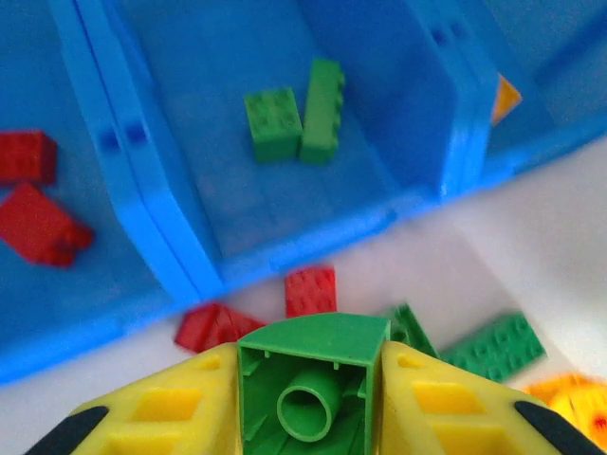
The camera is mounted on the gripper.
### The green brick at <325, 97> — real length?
around 6.9 cm

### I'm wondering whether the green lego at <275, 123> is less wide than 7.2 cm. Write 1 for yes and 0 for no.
1

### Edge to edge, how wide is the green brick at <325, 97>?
2.4 cm, roughly.

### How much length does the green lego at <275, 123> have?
Approximately 4.6 cm.

